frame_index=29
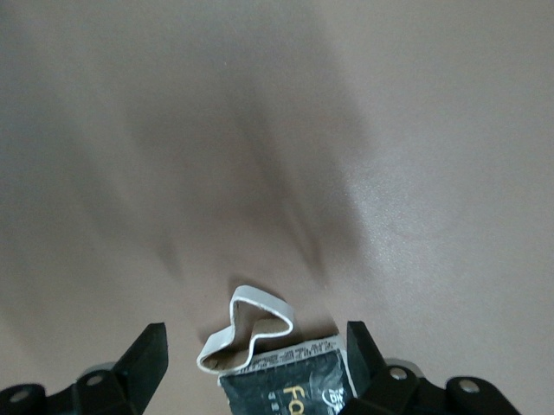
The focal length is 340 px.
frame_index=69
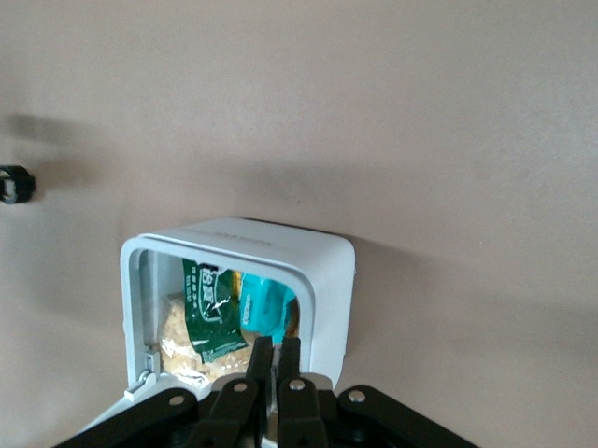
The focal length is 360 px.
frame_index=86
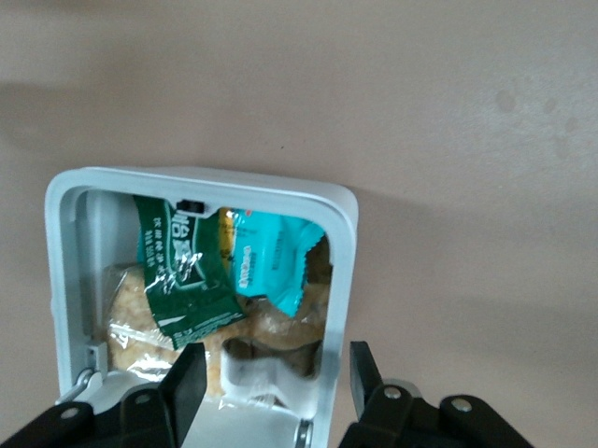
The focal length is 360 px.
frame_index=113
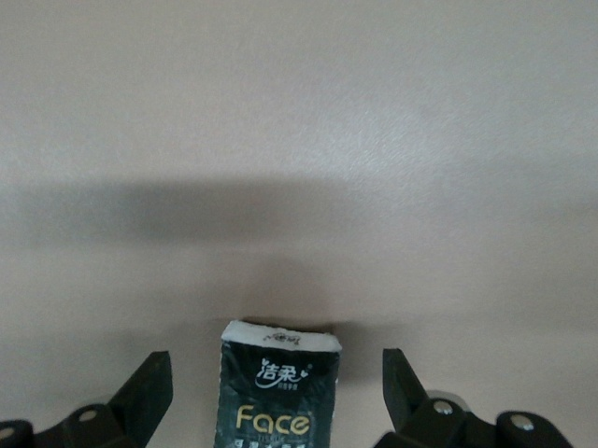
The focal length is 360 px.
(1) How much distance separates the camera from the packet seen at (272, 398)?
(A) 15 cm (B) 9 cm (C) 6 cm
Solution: (A) 15 cm
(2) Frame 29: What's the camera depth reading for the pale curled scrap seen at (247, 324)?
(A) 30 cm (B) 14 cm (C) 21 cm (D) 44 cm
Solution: (C) 21 cm
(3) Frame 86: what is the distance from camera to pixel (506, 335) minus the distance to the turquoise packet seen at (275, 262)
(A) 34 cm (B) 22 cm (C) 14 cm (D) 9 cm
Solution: (D) 9 cm
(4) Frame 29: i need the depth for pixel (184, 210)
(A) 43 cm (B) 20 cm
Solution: (B) 20 cm
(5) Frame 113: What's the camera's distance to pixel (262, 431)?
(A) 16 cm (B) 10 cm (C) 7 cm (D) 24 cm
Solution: (A) 16 cm
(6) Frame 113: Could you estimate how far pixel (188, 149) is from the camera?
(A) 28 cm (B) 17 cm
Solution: (B) 17 cm
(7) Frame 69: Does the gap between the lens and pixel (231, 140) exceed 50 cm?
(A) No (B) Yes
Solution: (A) No
